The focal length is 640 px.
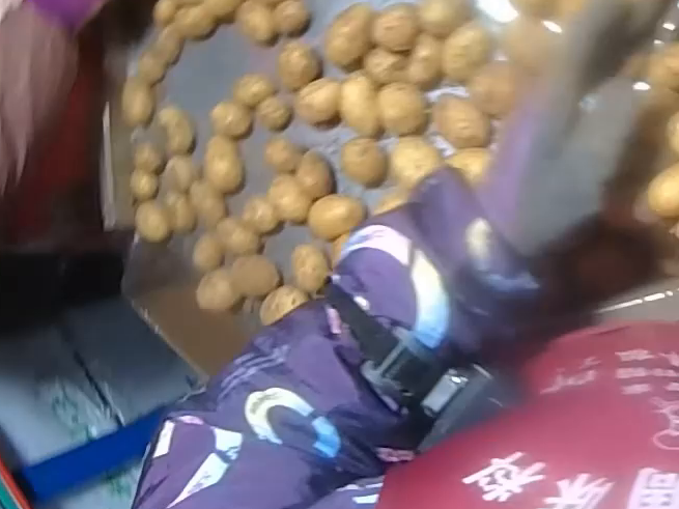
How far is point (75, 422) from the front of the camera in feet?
3.175

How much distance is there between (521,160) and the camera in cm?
30.2

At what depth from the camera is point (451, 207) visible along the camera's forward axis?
32.2 centimetres

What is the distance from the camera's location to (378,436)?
334mm

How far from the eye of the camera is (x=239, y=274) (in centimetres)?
64.5
